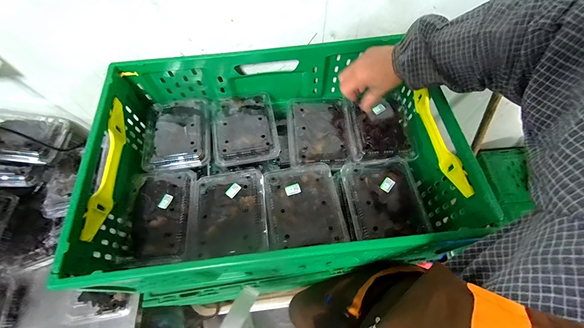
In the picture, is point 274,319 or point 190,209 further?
point 274,319

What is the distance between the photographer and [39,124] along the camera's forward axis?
658mm

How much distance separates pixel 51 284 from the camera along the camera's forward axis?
1.064 feet

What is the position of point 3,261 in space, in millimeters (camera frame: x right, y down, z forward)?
(-677, 229, 612)

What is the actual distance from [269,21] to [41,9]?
1.233 feet

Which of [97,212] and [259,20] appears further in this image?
[259,20]

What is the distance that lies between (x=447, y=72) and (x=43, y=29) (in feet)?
2.225

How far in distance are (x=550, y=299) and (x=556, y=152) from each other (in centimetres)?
11.7

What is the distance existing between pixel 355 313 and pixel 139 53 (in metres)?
0.619

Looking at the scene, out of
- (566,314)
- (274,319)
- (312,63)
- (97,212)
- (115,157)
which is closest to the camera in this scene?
(566,314)

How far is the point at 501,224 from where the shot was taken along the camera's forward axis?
34.6cm

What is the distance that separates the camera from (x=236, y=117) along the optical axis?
1.831ft

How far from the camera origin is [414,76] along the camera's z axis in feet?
1.335

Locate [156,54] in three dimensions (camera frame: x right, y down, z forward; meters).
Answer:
(-0.272, -0.221, 0.524)

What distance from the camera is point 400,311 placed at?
0.944 ft

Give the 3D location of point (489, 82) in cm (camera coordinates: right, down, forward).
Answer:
(27.8, -11.4, 36.6)

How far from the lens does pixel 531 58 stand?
11.73 inches

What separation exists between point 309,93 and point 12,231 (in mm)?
761

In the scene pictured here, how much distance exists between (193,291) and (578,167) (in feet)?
1.903

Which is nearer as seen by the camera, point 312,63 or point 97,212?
point 97,212

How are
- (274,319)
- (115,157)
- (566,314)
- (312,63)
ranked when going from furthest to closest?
(274,319)
(312,63)
(115,157)
(566,314)

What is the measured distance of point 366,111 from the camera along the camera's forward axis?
54.0cm

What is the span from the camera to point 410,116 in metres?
0.569
